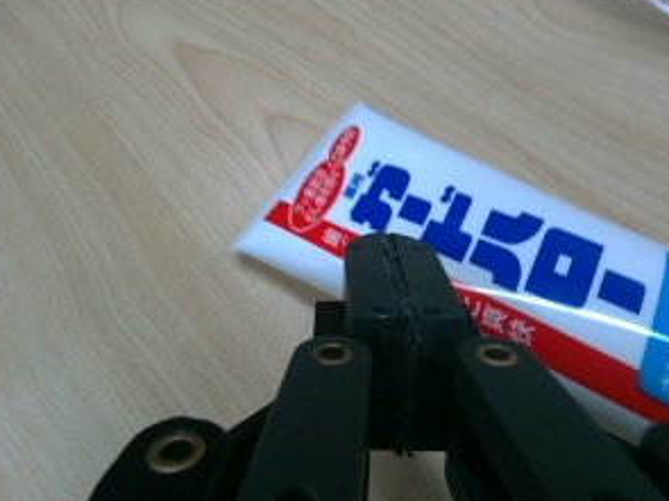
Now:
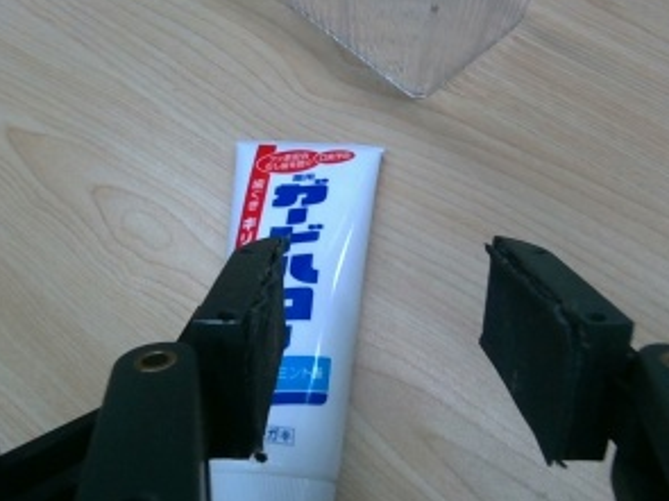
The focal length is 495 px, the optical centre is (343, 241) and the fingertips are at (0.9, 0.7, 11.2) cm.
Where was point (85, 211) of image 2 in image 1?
[256, 142]
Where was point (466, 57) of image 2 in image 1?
out of view
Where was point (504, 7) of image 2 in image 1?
out of view
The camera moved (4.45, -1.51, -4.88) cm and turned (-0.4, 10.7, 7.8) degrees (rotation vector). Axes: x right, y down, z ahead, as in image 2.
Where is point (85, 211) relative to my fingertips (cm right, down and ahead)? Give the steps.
Same point in image 1: (256, 142)
Lens distortion: small
Corrected for the turn = (256, 142) rotated by (0.4, -10.7, -7.8) degrees = (142, 153)
Parallax in y = 153 − 211 = -58 px
Pixels from centre = 153 − 241 = -88 px
Depth = (focal length × move down − pixels from centre × move ahead) ÷ parallax = (495 × (-1.51) − (-88) × (-4.88)) ÷ (-58) = (-747.45 − 429.44) ÷ (-58) = -1176.89 ÷ (-58) = 20.3 cm
Right of the camera = (x − centre x) × depth ÷ focal length = (85 − 343) × 20.3 ÷ 495 = -10.6 cm
Down from the camera = (y − centre y) × depth ÷ focal length = (211 − 241) × 20.3 ÷ 495 = -1.2 cm
From the fingertips = (right, down, depth) − fingertips = (-10.6, -1.2, 20.3) − (0.9, 0.7, 11.2) = (-11.5, -1.9, 9.1) cm
Would the fingertips close on that exact spot? no
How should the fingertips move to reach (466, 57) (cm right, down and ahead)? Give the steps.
Same point in image 1: out of view, so can't triangulate
Depth ≈ 22.1 cm
Right of the camera = (x − centre x) × depth ÷ focal length = (466 − 343) × 22.1 ÷ 495 = 5.5 cm
Down from the camera = (y − centre y) × depth ÷ focal length = (57 − 241) × 22.1 ÷ 495 = -8.2 cm
From the fingertips = (right, down, depth) − fingertips = (5.5, -8.2, 22.1) − (0.9, 0.7, 11.2) = (4.6, -8.9, 10.9) cm
Would the fingertips close on that exact spot? no
